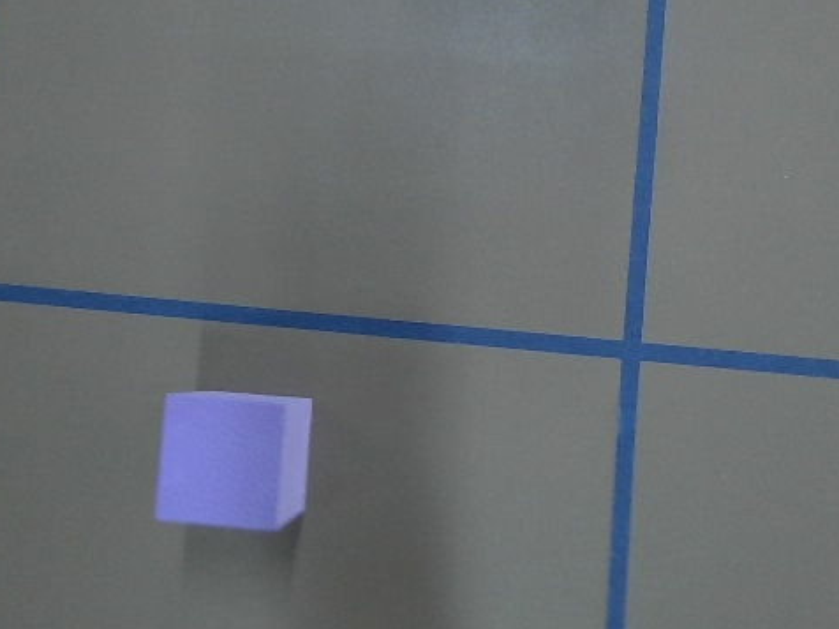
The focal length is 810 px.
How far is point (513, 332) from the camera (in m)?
0.460
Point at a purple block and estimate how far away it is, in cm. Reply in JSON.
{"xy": [230, 462], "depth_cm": 40.1}
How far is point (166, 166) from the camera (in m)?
0.481
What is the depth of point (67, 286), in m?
0.478
